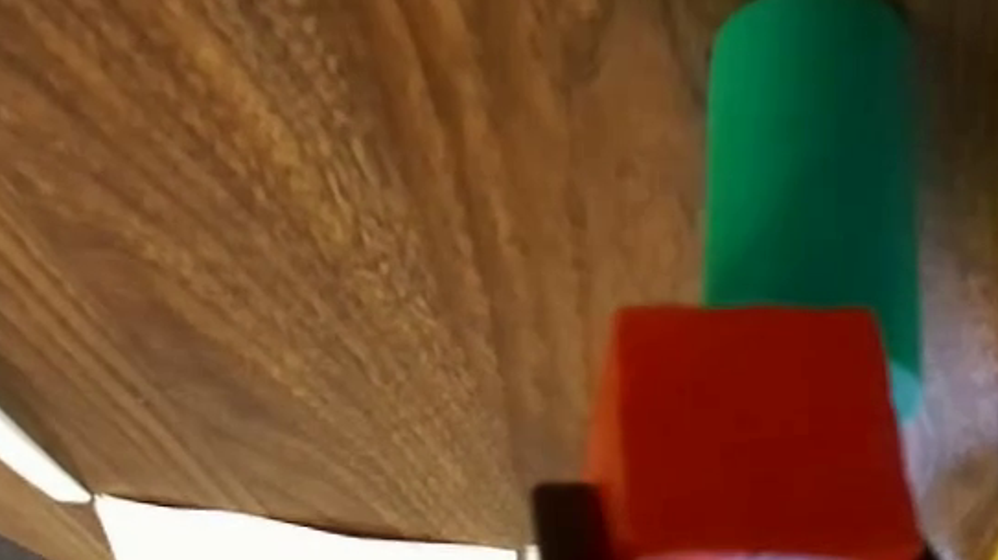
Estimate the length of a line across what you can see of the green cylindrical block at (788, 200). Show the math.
Real size: about 2.7 cm
Edge pixels: (706, 200), (916, 200)
Size in pixels = 916 - 706 = 210 px
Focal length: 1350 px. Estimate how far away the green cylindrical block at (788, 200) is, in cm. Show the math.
Depth = focal length * real size / size in pixels = 1350 * 2.7 / 210 = 17.4 cm
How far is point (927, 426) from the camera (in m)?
0.31
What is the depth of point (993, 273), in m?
0.25
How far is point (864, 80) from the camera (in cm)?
18.4
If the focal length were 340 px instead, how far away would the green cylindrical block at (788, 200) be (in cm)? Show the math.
Depth = focal length * real size / size in pixels = 340 * 2.7 / 210 = 4.4 cm
